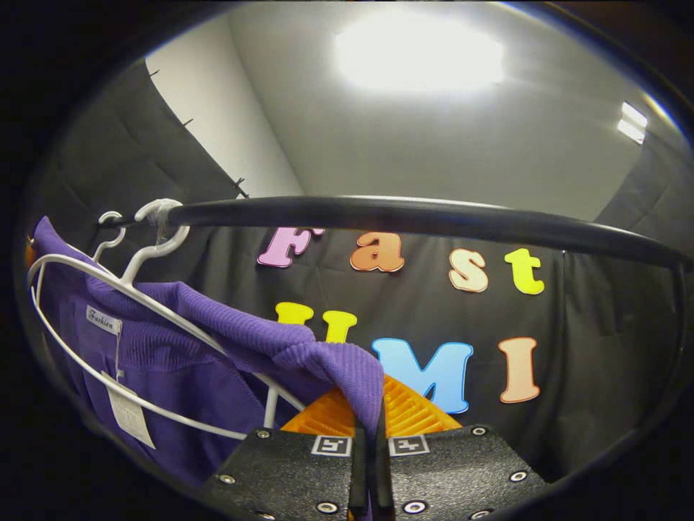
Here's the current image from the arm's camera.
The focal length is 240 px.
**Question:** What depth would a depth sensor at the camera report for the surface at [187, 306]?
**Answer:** 0.137 meters

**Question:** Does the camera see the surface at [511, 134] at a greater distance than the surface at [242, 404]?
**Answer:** yes

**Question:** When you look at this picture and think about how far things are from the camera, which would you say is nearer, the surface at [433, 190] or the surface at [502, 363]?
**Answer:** the surface at [502, 363]

